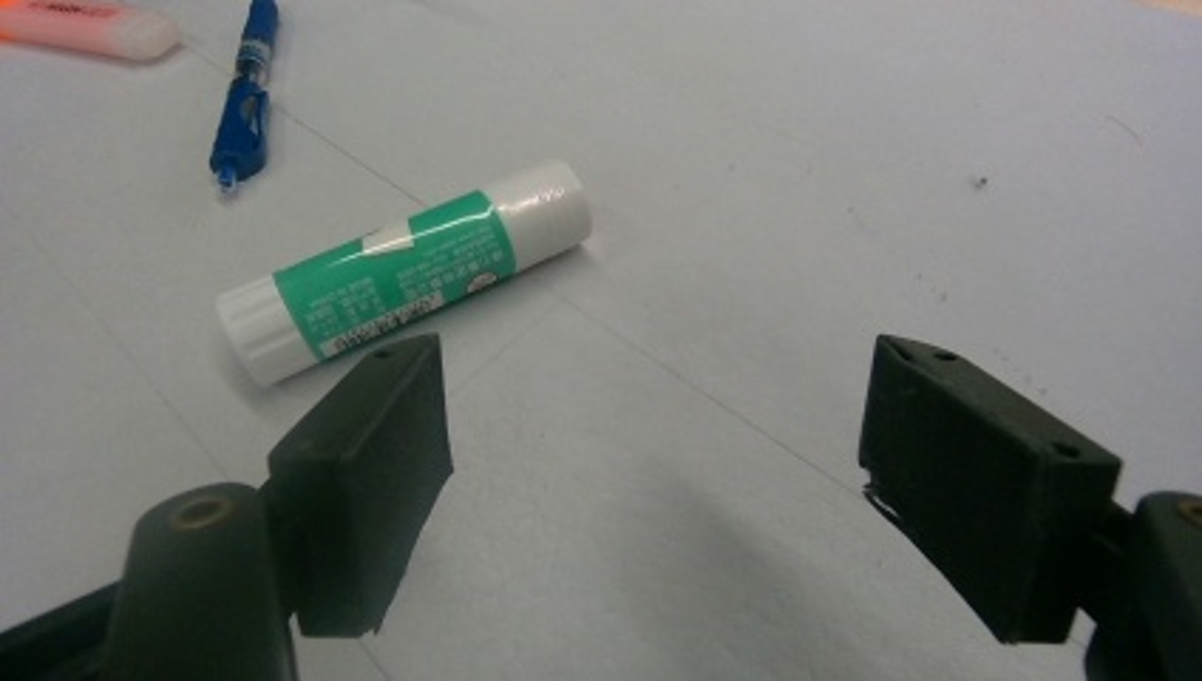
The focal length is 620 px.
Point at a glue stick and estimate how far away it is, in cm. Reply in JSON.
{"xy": [301, 316], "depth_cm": 14.8}
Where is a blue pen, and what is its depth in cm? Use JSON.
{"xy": [239, 146], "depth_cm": 21.0}
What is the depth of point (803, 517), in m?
0.14
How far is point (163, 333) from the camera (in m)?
0.17
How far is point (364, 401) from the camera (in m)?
0.08
